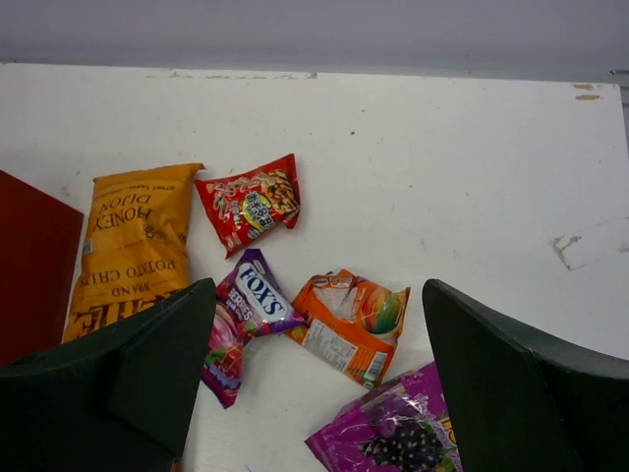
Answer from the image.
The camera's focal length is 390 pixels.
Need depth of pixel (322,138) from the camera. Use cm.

Around 56.5 cm.

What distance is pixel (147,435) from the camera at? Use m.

Around 0.092 m.

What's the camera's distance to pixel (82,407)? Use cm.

Around 6.7 cm.

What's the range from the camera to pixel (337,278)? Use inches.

Around 18.1 in.

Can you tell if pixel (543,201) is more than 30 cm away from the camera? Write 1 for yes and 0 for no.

1

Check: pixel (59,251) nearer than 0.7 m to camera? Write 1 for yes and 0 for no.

1

